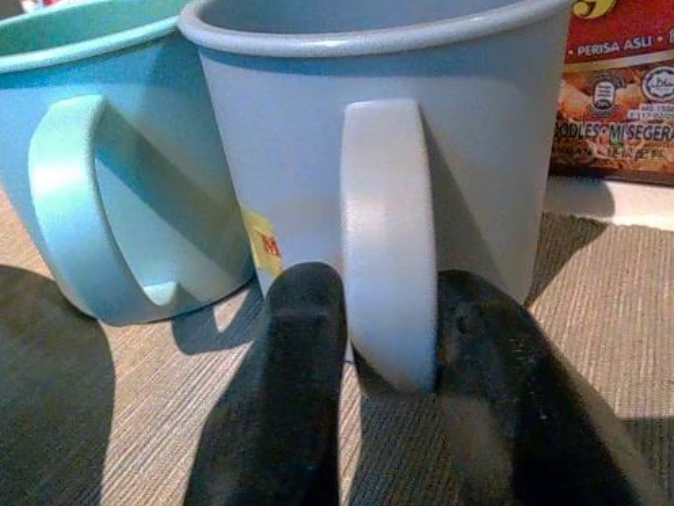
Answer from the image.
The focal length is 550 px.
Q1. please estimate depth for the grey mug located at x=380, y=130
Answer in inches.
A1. 3.5 in

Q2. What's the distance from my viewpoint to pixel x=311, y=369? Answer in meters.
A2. 0.067 m

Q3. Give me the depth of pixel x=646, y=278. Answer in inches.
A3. 5.5 in

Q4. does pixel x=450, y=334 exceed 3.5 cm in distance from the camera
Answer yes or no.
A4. Yes

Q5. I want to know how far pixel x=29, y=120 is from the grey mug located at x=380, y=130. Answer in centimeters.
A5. 8.4 cm

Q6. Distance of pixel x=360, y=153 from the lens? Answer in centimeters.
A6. 8.6 cm

